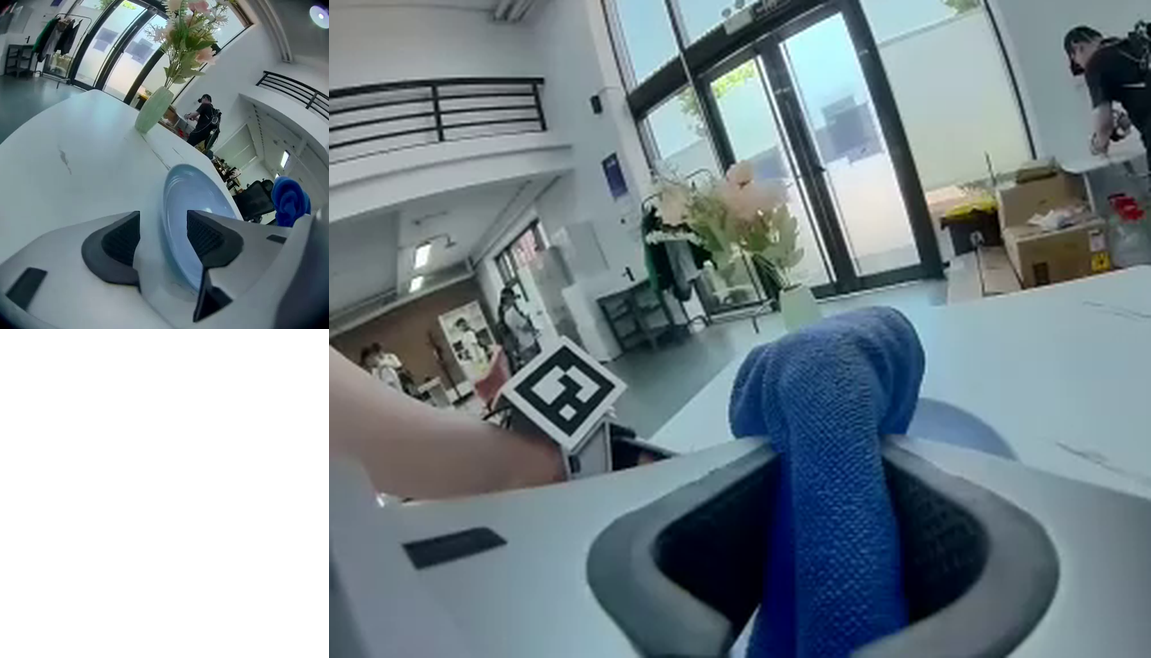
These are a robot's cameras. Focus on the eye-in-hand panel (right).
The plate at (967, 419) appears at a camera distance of 0.23 m.
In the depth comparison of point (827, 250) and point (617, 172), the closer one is point (827, 250).
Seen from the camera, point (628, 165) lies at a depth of 3.27 m.
